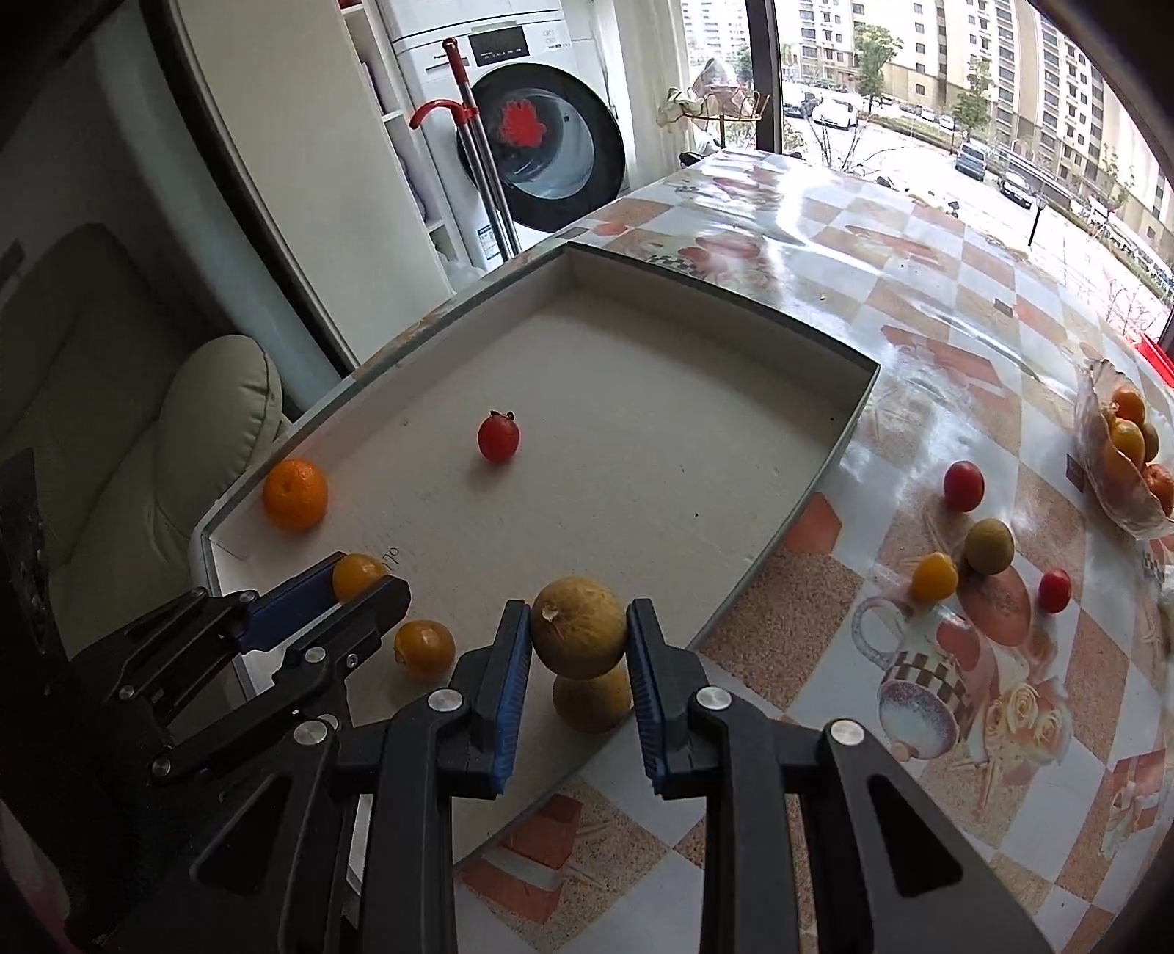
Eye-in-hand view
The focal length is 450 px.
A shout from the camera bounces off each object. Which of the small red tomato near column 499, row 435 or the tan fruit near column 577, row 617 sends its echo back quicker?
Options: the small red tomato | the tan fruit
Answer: the tan fruit
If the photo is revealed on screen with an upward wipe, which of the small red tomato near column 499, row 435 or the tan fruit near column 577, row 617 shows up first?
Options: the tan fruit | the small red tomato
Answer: the tan fruit
